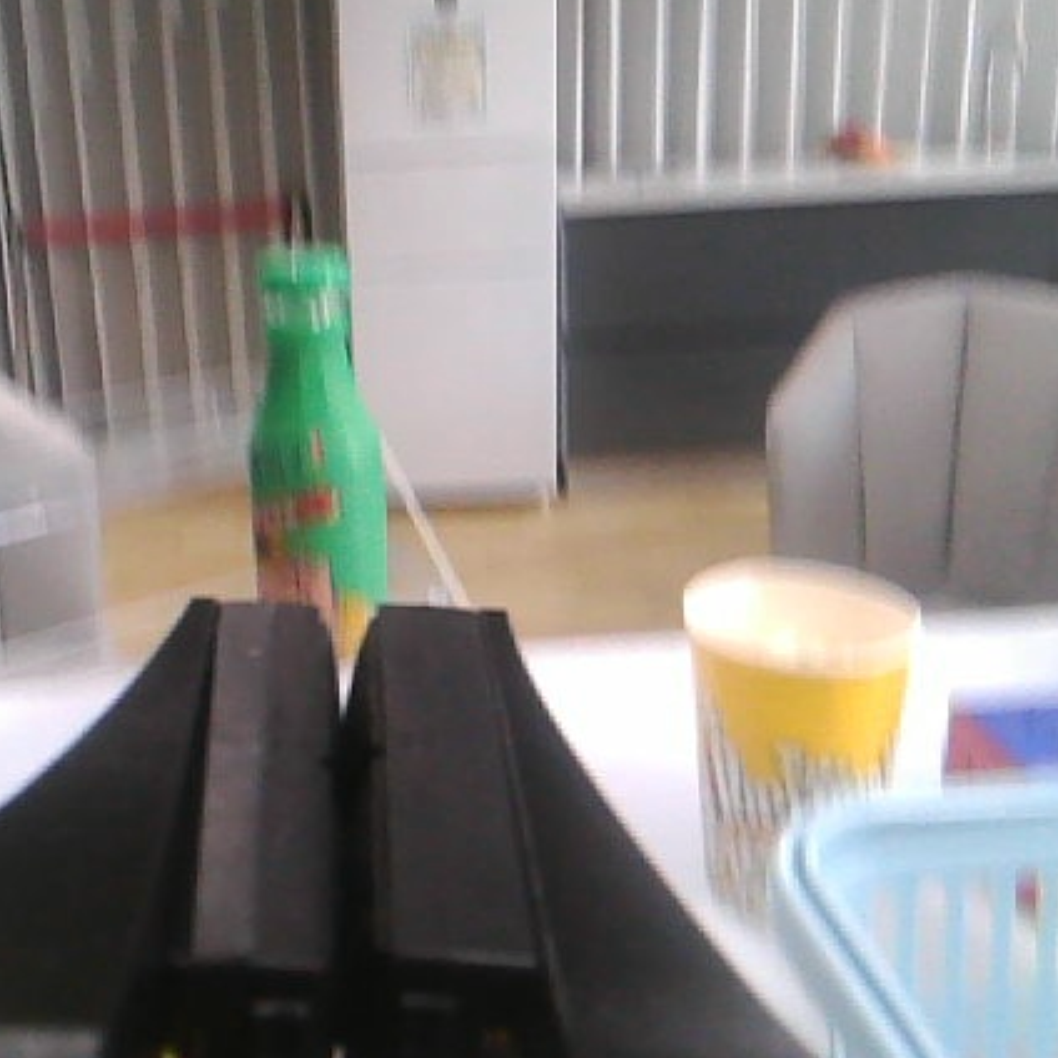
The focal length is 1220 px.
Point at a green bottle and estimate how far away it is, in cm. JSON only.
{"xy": [315, 467], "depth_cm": 56.4}
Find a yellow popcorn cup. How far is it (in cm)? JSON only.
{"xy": [799, 662], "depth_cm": 61.3}
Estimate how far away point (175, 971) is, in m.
0.07
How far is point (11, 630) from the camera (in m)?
1.72
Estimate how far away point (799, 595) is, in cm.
70.2
